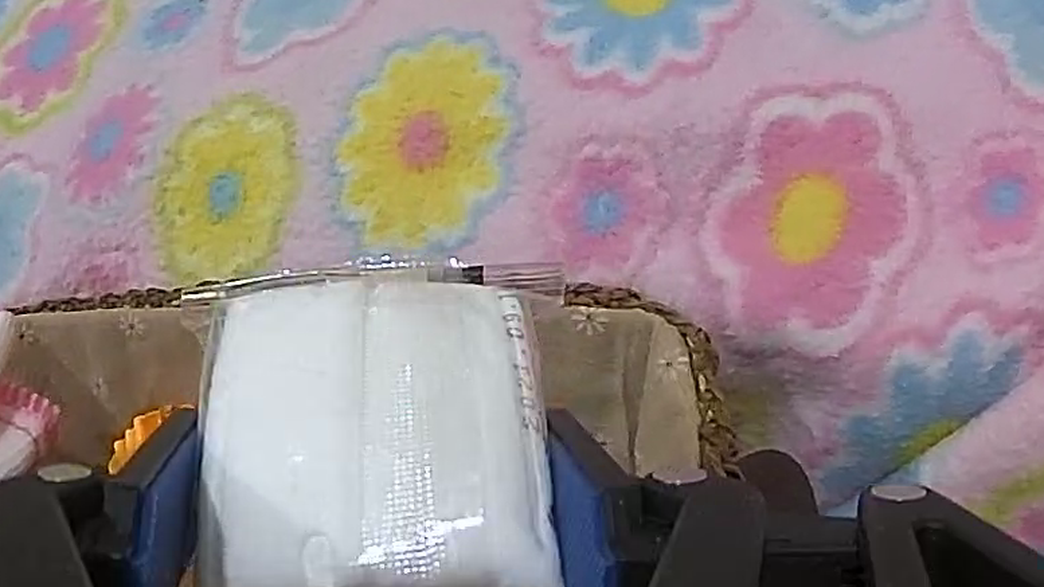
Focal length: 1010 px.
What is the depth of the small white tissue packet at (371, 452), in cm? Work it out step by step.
Actual size ≈ 4.5 cm
Opposite edges: (202, 452), (546, 452)
Size in pixels = 546 - 202 = 344 px
Depth = focal length × actual size / size in pixels = 1010 × 4.5 / 344 = 13.2 cm
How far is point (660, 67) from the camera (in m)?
0.27
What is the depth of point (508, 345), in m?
0.14
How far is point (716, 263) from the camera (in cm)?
24.8
